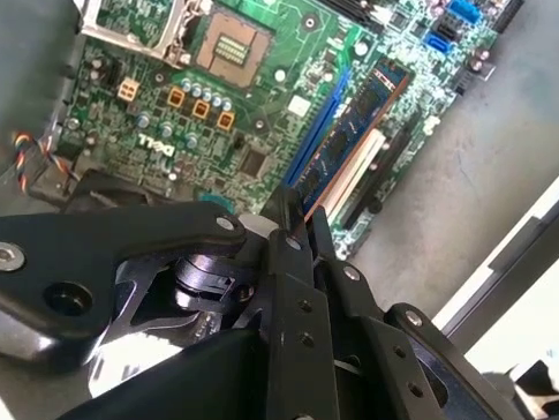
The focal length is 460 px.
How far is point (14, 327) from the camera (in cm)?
6.4
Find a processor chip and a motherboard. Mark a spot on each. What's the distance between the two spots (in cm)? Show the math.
Processor chip: at (234, 47), depth ≈ 29.9 cm
Motherboard: at (234, 74), depth ≈ 30.7 cm
Offset across the image ≈ 1.5 cm
Depth offset = 30.7 - 29.9 = 0.8 cm
Total distance = √(offset across the image² + depth offset²) = √(1.5² + 0.8²) = 1.7 cm
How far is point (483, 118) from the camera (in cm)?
29.8
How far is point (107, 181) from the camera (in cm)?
28.1
